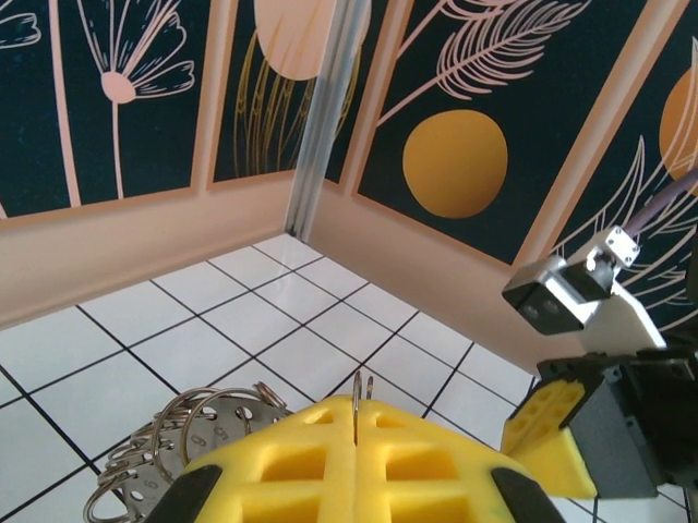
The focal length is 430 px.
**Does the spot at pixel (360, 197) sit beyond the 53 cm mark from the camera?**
Yes.

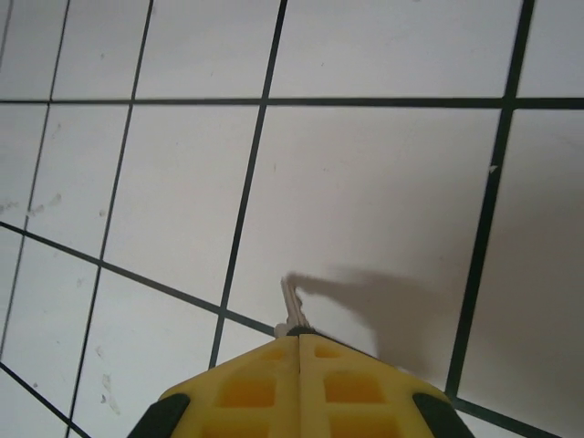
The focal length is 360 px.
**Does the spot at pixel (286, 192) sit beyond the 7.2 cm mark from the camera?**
Yes.

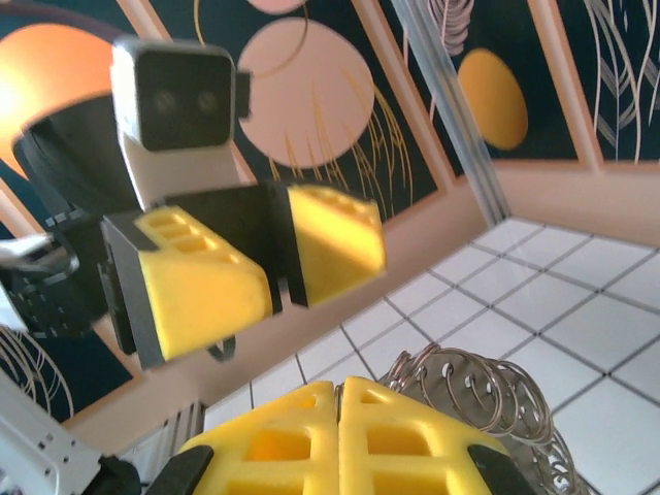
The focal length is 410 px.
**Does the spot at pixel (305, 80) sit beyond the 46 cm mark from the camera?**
Yes.

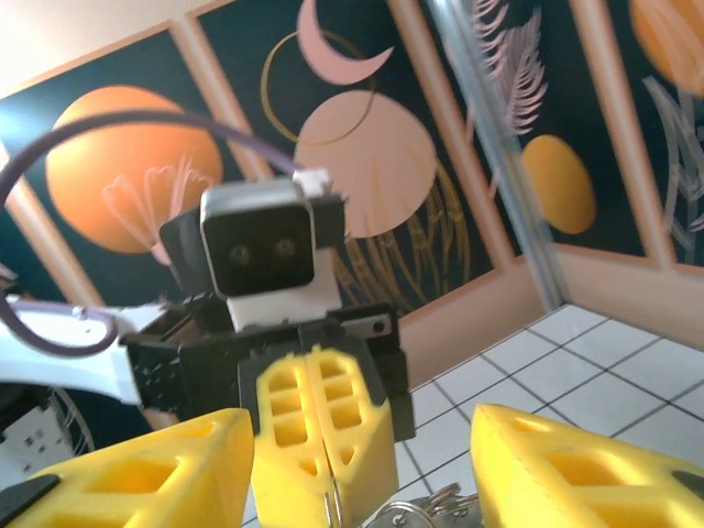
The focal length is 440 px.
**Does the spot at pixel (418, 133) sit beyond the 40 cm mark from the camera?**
Yes.

